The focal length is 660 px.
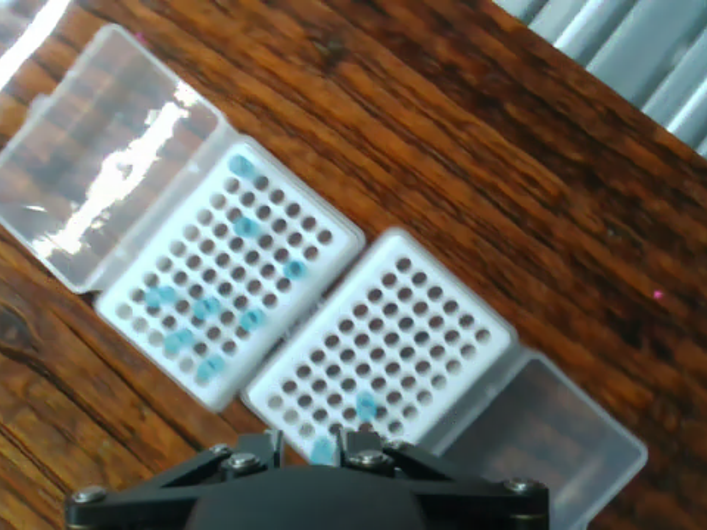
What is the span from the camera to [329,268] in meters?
0.33

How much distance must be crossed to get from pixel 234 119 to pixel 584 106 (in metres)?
0.20

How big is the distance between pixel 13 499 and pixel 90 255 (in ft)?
0.50

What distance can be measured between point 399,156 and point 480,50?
0.243 feet

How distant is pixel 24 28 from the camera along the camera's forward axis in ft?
1.24

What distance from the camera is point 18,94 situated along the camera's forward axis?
0.38 meters

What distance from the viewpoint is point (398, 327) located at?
0.33 m

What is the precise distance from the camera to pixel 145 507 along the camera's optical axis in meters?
0.11

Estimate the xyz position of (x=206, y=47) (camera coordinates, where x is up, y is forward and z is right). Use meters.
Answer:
(0.125, 0.379, -0.084)

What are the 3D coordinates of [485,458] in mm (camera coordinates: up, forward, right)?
(-109, 382, 74)

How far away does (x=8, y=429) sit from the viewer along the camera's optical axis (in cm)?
38.5

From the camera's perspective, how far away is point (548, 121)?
38.0 cm

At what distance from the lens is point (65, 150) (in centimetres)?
37.4

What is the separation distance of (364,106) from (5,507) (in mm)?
315

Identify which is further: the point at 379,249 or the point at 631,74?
the point at 631,74

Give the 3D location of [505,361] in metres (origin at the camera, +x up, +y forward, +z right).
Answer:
(-0.048, 0.337, 0.076)

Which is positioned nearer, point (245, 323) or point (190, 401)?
point (245, 323)

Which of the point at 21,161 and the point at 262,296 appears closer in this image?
the point at 262,296

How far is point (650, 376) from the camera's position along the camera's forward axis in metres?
0.38

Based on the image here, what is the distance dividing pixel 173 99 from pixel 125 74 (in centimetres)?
2.9

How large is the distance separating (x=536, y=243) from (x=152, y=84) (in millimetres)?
236
